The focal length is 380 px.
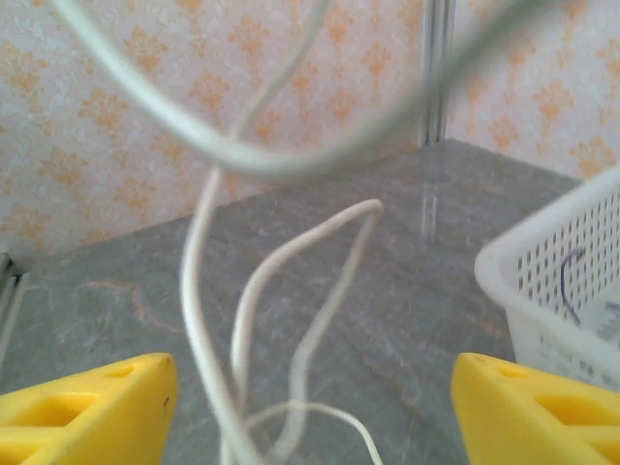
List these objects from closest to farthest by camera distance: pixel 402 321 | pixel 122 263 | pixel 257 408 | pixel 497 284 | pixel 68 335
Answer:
pixel 497 284 < pixel 257 408 < pixel 402 321 < pixel 68 335 < pixel 122 263

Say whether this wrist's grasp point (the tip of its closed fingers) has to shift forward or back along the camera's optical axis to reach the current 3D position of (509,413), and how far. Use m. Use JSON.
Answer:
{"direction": "back", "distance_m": 0.025}

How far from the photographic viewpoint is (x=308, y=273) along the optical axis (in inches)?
15.91

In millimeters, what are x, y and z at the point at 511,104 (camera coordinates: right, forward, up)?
(306, 582, 194)

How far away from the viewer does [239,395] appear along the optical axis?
276 mm

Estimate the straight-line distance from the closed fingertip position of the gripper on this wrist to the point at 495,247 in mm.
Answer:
182

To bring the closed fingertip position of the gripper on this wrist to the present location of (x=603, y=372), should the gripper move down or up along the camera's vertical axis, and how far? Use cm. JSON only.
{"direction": "down", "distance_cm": 2.6}

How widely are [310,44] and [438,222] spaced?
33.4 cm

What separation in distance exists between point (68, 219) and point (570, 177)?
2.328ft

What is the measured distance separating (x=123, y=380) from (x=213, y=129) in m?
0.533

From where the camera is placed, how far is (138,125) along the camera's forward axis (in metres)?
0.517

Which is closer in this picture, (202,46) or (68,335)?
(68,335)

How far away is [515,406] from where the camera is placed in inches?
2.62

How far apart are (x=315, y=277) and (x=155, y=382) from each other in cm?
31.8

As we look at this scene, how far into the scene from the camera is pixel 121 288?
1.368ft

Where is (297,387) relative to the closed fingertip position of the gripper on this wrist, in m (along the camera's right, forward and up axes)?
(-0.013, 0.194, -0.085)

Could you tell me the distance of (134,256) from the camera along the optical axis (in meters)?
0.472

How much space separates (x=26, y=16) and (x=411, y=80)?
0.562 m

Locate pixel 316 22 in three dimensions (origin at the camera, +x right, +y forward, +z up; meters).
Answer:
(0.004, 0.564, 0.310)

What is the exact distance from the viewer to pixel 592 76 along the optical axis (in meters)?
0.469

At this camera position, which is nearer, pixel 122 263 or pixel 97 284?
pixel 97 284

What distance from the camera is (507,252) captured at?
0.765ft

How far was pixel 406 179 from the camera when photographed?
57.7 cm

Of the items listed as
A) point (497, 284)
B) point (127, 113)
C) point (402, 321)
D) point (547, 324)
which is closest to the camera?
point (547, 324)

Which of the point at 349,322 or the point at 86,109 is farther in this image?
the point at 86,109

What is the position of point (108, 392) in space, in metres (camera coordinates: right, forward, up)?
(-0.039, 0.071, -0.031)

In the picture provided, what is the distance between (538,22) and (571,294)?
411 millimetres
